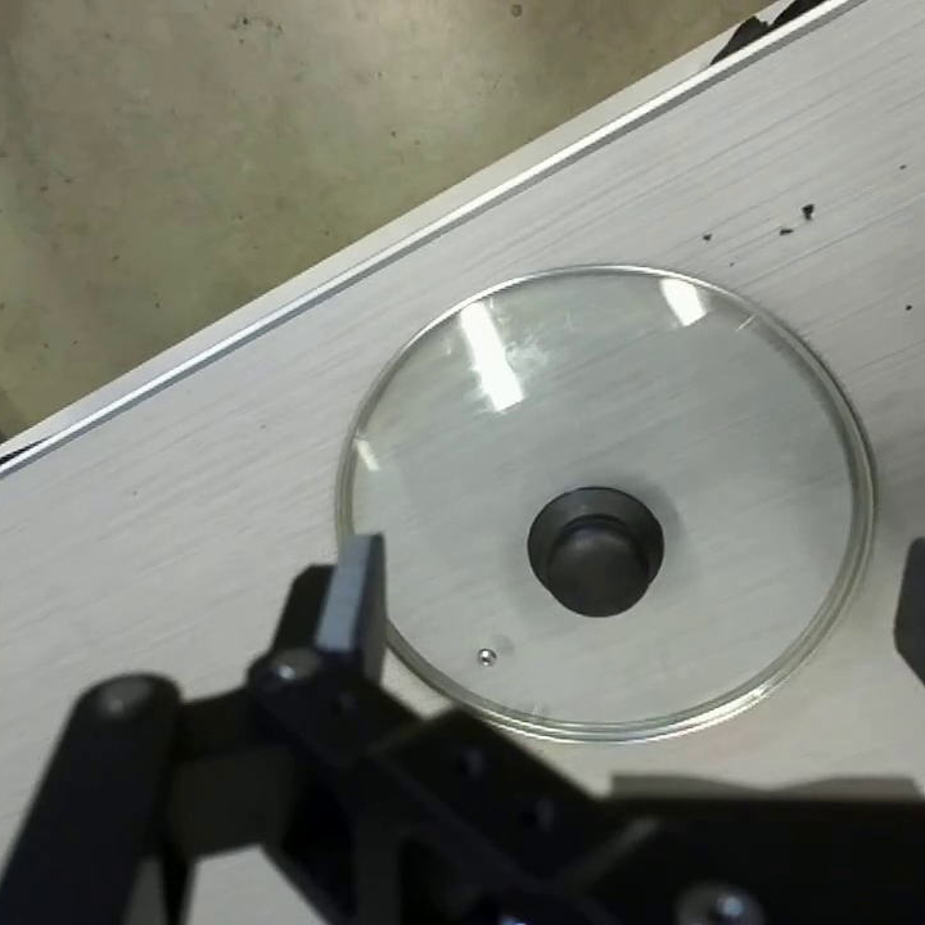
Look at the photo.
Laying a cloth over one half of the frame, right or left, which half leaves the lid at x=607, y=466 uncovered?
left
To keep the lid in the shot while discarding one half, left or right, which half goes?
left
